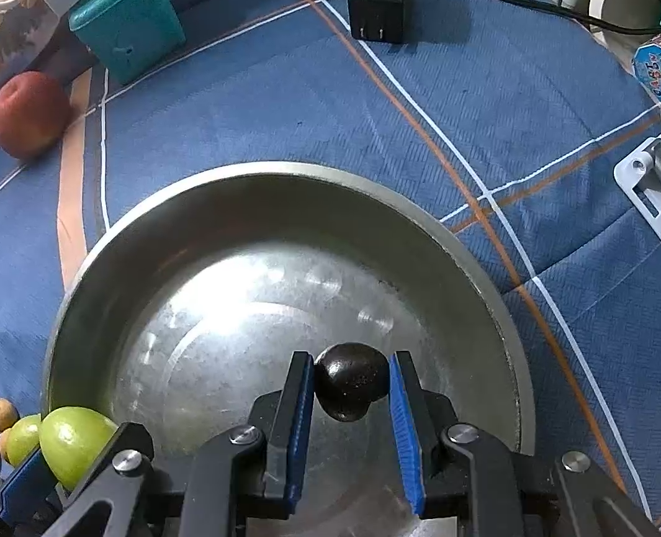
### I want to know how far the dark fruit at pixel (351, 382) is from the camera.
Approximately 0.12 m.

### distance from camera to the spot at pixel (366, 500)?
Approximately 0.15 m.

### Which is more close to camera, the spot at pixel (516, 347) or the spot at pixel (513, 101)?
The spot at pixel (516, 347).

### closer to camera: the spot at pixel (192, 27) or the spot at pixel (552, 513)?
The spot at pixel (552, 513).

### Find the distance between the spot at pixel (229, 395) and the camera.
Approximately 0.18 m.

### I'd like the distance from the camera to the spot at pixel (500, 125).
Approximately 0.20 m.

